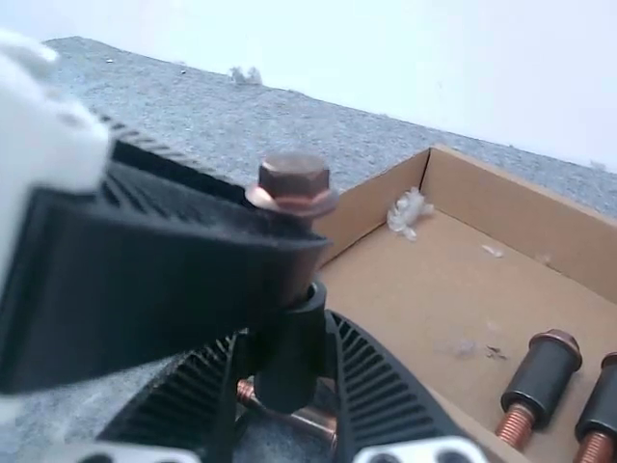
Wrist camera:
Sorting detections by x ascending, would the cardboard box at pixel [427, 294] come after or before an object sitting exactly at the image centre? after
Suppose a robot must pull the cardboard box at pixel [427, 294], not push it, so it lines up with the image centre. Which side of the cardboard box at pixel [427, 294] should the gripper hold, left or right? left
